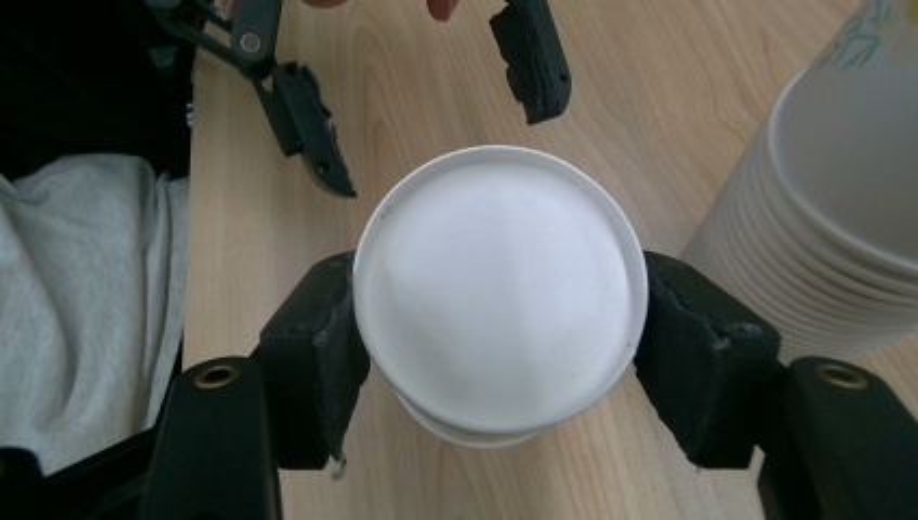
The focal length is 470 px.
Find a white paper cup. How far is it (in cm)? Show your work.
Pixel: (501, 269)
Edge pixels: (371, 356), (626, 222)
Size in the image = √((626 − 371)² + (356 − 222)²) = 288 px
True size ≈ 5.1 cm
Depth = focal length × true size / size in the image = 470 × 5.1 / 288 = 8.3 cm
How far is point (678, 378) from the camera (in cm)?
7.9
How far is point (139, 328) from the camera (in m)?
0.24
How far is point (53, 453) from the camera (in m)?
0.20
